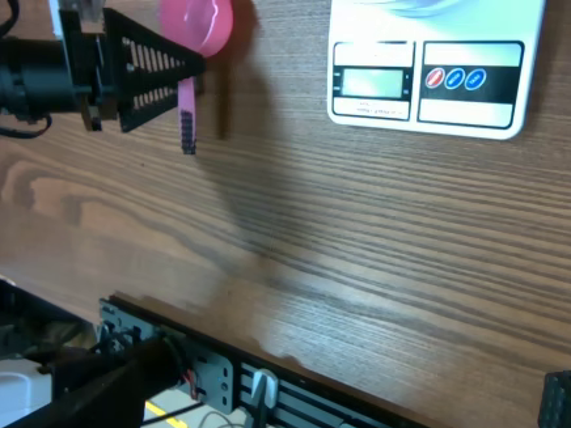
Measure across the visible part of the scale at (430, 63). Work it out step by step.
Real size ≈ 15.0 cm
Edge pixels: (329, 65), (532, 70)
Size in the image = √((532 − 329)² + (70 − 65)²) = 203 px
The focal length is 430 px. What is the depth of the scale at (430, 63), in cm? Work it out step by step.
Depth = focal length × real size ÷ size in the image = 430 × 15.0 ÷ 203 = 31.8 cm
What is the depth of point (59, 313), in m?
2.384
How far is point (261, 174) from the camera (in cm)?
41.2
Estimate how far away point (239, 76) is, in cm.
40.5
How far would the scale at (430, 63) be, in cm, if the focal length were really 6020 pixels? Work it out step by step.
Depth = focal length × real size ÷ size in the image = 6020 × 15.0 ÷ 203 = 444.8 cm
